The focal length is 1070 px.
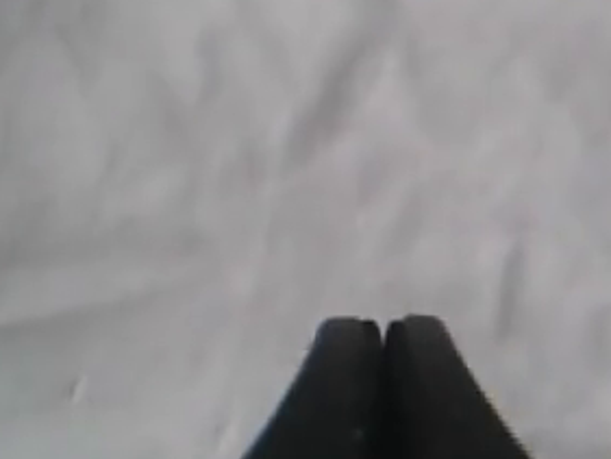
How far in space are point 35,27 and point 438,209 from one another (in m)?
0.099

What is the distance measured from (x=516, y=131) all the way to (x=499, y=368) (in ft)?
0.156

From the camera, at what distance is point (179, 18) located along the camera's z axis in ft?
0.767

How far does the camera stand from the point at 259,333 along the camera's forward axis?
0.735ft

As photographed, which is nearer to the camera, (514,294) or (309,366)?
(309,366)

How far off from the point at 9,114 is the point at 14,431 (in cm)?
6.7

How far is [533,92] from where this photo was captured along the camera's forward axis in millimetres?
217

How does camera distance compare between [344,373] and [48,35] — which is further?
[48,35]

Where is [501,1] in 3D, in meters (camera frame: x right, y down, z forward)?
(0.041, -0.048, 0.220)

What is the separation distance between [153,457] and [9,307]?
44mm

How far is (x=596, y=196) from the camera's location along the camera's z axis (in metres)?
0.213

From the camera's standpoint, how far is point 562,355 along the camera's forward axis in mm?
212

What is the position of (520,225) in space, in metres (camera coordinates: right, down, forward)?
(0.043, -0.001, 0.215)

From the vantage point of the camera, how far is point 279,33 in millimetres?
229

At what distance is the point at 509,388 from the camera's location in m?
0.213

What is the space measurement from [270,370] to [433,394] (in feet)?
0.413

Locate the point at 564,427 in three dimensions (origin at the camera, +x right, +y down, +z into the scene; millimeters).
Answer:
(50, 38, 211)

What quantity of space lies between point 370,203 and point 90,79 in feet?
0.223

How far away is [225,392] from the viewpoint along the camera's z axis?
0.735 ft

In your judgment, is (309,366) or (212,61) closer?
(309,366)

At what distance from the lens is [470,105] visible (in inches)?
8.63
